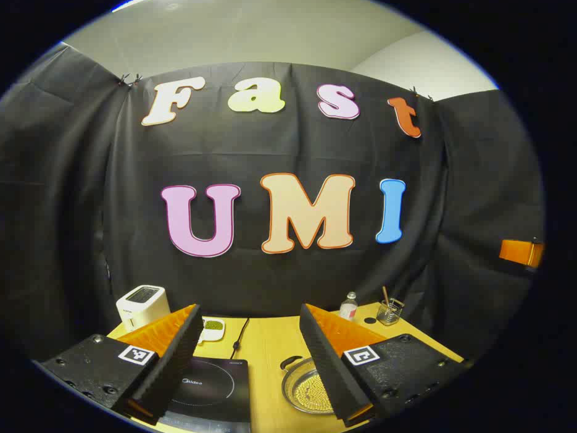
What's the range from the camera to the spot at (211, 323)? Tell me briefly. About 0.578 m.
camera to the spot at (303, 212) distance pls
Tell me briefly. About 0.692 m from the camera.
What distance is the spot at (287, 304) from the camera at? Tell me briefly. 0.704 m or so.
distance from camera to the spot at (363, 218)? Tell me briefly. The spot at (363, 218) sits about 0.753 m away.
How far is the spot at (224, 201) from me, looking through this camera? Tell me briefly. Roughly 0.643 m from the viewpoint.
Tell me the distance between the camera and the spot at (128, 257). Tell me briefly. Roughly 0.574 m from the viewpoint.
